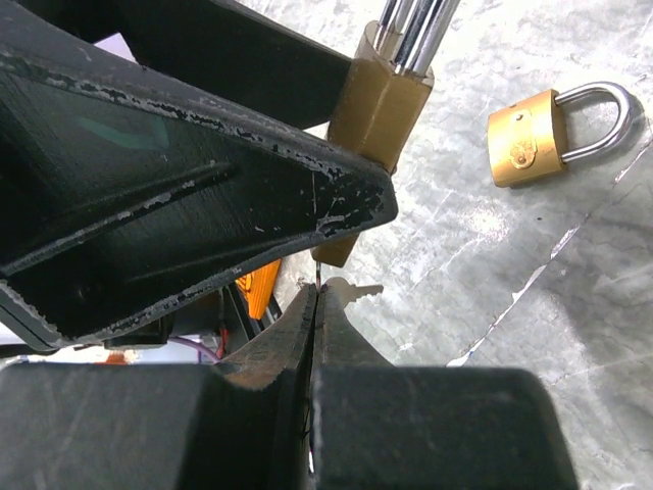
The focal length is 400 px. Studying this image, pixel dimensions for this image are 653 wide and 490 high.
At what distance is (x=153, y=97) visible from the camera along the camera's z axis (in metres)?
0.068

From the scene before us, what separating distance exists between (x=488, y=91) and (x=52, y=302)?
0.688ft

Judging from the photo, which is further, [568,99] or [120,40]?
[568,99]

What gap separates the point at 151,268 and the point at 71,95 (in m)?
0.041

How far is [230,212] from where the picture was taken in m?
0.087

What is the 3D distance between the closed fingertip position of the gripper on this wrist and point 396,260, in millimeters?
116

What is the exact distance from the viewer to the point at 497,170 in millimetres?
189

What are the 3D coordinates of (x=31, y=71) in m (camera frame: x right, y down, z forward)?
(-0.048, -0.027, 0.062)

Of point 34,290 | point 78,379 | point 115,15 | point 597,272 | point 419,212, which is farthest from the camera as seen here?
point 419,212

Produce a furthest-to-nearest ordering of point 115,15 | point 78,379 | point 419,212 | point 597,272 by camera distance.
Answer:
point 419,212, point 597,272, point 115,15, point 78,379

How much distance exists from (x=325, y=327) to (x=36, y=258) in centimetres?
6.3

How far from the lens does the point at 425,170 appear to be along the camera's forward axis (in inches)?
9.50

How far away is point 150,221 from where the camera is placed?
0.286 feet

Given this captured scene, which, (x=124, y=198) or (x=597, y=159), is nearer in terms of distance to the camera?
(x=124, y=198)

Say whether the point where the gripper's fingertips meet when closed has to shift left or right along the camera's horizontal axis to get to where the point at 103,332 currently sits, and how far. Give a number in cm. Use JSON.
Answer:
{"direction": "left", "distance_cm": 4.6}

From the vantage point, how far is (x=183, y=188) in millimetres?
80

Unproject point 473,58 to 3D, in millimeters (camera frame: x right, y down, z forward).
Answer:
(77, -101, 218)

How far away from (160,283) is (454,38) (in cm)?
21.7

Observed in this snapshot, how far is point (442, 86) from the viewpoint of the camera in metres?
0.235

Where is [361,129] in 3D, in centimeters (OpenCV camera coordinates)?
(0.6, -2.5, 8.6)

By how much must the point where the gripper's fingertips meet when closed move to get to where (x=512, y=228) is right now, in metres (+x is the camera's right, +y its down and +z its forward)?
(0.092, -0.026, 0.045)

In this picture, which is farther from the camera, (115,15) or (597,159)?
(597,159)

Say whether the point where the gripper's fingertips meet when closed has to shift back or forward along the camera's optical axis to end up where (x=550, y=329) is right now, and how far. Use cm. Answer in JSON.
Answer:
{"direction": "forward", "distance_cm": 2.7}

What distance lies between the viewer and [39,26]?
0.067m

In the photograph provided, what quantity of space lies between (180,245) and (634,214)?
0.164m

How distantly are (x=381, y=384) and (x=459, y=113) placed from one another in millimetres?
218

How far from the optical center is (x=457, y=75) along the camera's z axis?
22.6 cm
